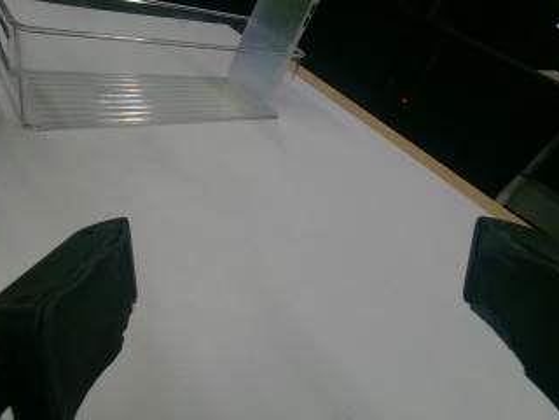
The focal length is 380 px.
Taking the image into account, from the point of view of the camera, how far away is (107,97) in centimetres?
33.0

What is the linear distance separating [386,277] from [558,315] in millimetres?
212

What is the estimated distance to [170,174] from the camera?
0.925 ft

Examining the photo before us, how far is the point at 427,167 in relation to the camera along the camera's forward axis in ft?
1.667

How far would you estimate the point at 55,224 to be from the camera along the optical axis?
210 millimetres

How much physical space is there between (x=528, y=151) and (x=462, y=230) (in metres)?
1.352

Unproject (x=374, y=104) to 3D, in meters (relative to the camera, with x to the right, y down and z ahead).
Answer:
(0.414, -0.462, 1.673)

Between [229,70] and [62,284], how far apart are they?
1.383 feet

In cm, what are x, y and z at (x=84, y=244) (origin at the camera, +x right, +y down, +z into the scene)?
(-4.0, 0.7, 7.6)

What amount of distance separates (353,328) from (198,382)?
10.1 centimetres

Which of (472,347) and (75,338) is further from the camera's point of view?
(472,347)

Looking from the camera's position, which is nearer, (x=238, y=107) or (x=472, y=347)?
(x=472, y=347)

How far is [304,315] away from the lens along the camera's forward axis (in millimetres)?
225

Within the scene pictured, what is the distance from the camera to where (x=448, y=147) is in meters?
1.727

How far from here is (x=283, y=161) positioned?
0.354 meters

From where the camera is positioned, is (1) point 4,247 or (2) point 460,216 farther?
(2) point 460,216

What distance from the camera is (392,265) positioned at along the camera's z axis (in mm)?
293

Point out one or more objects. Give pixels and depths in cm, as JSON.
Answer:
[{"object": "leaning card", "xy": [275, 41], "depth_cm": 39.9}, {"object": "tray", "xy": [131, 93], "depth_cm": 34.8}]
